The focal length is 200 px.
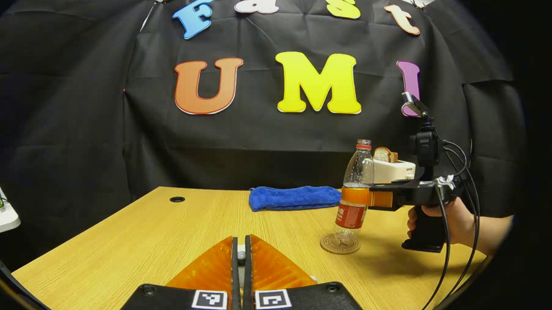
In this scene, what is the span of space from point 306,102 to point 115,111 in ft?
2.760

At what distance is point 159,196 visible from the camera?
57.2 centimetres

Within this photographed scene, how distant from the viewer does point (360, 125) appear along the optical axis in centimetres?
73.1

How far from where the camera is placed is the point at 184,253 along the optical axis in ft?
0.948

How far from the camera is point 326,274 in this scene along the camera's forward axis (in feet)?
0.861

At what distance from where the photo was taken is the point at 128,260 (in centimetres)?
21.7

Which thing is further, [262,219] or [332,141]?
[332,141]

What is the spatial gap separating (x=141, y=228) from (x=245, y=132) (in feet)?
1.758

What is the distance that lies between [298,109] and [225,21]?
0.670 meters

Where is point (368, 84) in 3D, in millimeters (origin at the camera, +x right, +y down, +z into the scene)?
(401, -330, 715)

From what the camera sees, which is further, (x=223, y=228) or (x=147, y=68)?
(x=147, y=68)

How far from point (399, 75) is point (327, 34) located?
0.387 m

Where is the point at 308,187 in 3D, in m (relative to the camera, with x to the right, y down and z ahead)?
(0.122, 0.134, 0.714)

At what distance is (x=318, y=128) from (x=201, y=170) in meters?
0.508

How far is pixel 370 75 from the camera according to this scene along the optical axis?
711 mm

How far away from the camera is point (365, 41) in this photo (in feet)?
2.313

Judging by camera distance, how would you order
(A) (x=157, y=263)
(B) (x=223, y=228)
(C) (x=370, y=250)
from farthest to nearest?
(B) (x=223, y=228) → (C) (x=370, y=250) → (A) (x=157, y=263)

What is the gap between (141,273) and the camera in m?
0.196

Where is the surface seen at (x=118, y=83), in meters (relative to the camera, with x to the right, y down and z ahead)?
(-0.714, -0.399, 0.637)

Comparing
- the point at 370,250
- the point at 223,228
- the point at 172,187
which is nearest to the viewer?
the point at 370,250

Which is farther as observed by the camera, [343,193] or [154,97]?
[154,97]

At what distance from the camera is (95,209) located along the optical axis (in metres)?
0.530

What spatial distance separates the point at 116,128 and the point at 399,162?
3.818 ft
